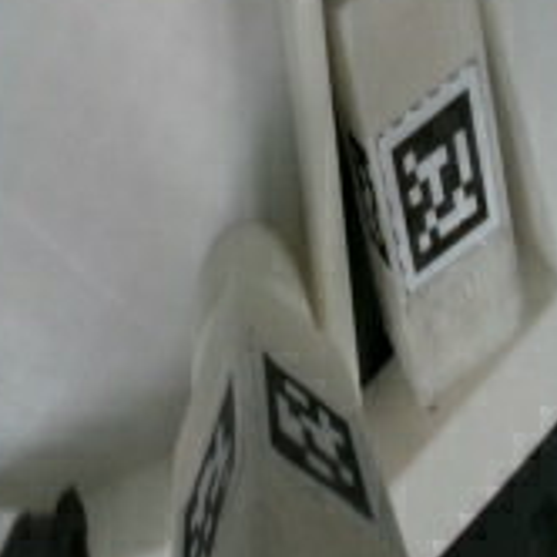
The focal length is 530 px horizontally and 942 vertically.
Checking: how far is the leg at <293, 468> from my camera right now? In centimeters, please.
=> 8.5 cm
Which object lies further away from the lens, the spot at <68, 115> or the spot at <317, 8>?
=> The spot at <68, 115>
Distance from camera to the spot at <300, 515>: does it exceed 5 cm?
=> Yes
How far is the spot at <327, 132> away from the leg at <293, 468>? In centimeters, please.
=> 5.2 cm
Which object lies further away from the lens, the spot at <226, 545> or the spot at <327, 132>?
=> The spot at <327, 132>
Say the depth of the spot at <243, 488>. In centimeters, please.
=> 7.8 cm
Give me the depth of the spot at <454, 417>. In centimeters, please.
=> 14.3 cm
